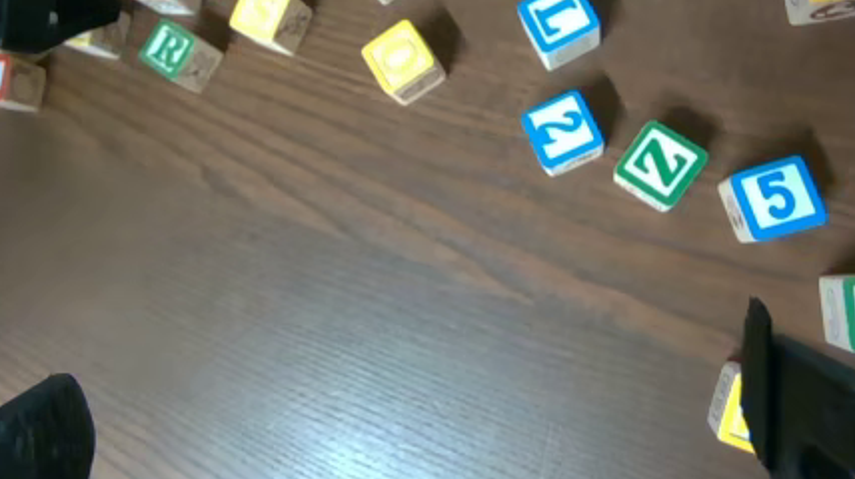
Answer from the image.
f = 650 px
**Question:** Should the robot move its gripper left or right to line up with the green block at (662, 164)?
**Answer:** Right

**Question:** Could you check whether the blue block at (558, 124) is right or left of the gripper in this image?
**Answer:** Right

